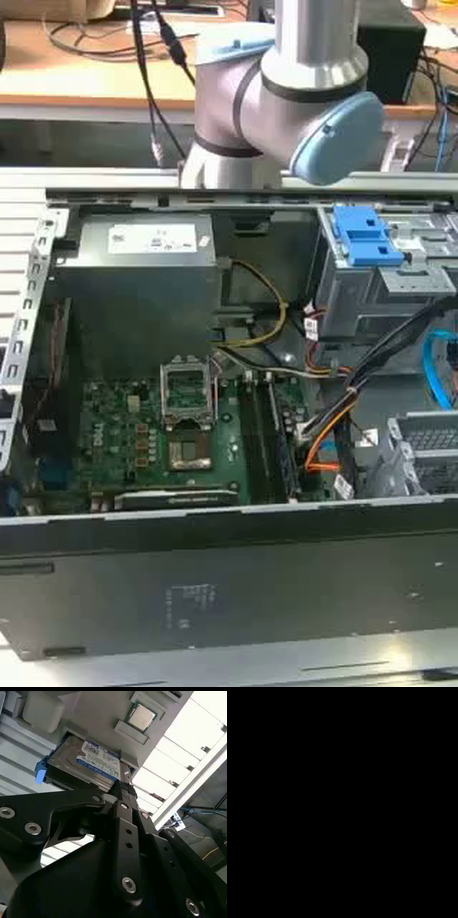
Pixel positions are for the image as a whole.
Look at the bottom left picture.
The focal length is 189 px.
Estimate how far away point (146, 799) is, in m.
0.381
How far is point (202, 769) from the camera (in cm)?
34.4
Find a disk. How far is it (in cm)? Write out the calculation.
Location: (92, 762)
Edges: (59, 747), (120, 776)
Size in pixels = √((120 − 59)² + (776 − 747)²) = 68 px
Physical size ≈ 8.2 cm
Depth = focal length × physical size / size in pixels = 189 × 8.2 / 68 = 22.8 cm
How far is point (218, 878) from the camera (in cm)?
9.3
